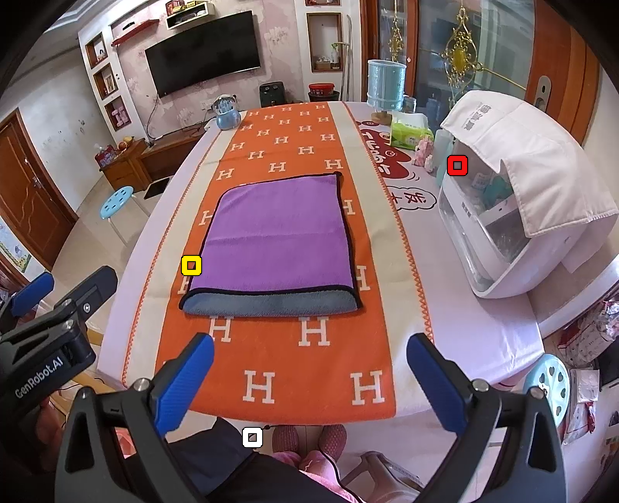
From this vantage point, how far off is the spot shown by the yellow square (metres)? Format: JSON {"value_m": 0.424}
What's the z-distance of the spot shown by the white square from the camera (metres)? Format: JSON {"value_m": 0.826}
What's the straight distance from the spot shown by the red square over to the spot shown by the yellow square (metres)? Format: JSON {"value_m": 0.540}
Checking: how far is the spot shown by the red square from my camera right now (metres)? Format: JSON {"value_m": 0.346}
